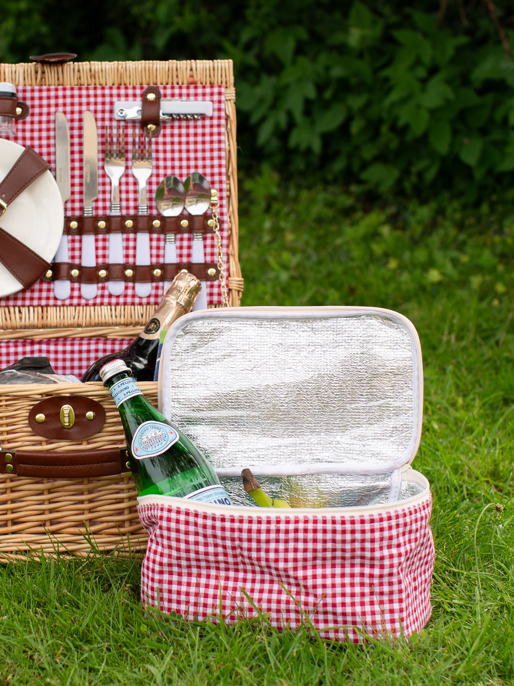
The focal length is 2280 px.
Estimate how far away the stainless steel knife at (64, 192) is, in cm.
250.6
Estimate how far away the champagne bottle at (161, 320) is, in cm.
244.8
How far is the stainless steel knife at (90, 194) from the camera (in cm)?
250.8
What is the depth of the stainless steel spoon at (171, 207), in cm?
251.3
